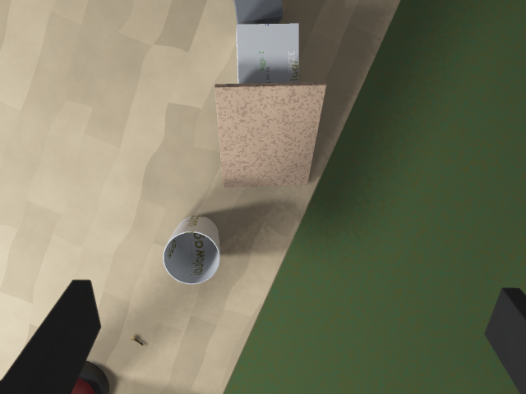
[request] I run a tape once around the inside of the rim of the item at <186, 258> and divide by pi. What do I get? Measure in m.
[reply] about 0.06 meters
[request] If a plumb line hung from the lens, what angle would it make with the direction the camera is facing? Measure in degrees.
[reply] about 14°
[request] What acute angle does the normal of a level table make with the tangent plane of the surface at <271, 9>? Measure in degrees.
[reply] about 90°
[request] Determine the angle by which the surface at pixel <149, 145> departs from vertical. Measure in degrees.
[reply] about 90°
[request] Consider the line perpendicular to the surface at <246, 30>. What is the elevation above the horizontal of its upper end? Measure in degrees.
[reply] about 90°
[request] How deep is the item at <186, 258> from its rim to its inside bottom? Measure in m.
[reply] about 0.07 meters
